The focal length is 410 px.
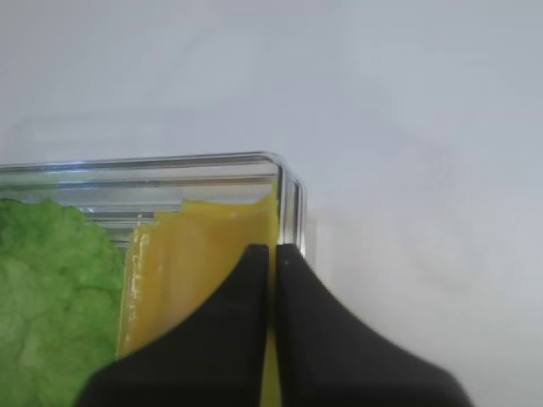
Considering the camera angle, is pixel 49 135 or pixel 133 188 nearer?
pixel 133 188

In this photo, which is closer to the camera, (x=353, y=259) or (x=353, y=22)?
(x=353, y=259)

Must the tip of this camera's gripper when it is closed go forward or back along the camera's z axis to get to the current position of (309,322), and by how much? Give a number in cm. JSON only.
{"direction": "back", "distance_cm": 4.8}

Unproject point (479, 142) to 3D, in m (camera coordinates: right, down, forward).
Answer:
(0.097, -0.023, 0.197)

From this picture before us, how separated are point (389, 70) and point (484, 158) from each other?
6.6 cm

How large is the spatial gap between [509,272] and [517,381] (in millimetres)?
43

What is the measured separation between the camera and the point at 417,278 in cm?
18.9

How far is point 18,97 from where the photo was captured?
11.86 inches

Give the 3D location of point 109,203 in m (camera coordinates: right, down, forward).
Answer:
(-0.086, 0.006, 0.216)

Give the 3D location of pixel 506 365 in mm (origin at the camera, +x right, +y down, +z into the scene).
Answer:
(95, 71, 171)

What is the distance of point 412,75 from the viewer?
215mm

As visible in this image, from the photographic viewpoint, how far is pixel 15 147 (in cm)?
28.9

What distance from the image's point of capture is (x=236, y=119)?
0.789 ft

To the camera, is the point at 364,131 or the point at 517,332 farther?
the point at 364,131

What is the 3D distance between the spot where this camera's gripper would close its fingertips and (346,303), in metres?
0.086

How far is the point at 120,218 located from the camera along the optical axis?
215 millimetres

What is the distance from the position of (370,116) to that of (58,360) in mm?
193

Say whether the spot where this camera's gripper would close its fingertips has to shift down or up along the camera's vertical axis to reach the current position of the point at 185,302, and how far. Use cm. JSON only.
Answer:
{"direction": "down", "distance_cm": 2.4}

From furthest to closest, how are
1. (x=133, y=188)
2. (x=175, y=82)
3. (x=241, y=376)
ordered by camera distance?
1. (x=175, y=82)
2. (x=133, y=188)
3. (x=241, y=376)

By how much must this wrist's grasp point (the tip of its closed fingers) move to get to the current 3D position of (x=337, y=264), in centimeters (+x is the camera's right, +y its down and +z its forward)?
(3.1, 1.1, 7.9)

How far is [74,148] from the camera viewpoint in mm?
272

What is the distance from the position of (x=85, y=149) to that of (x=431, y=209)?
0.696ft

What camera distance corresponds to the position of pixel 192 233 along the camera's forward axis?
189mm

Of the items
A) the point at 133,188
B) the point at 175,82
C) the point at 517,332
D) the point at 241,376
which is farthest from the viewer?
the point at 175,82

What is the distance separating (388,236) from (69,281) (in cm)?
15.8

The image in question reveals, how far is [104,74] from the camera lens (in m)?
0.282
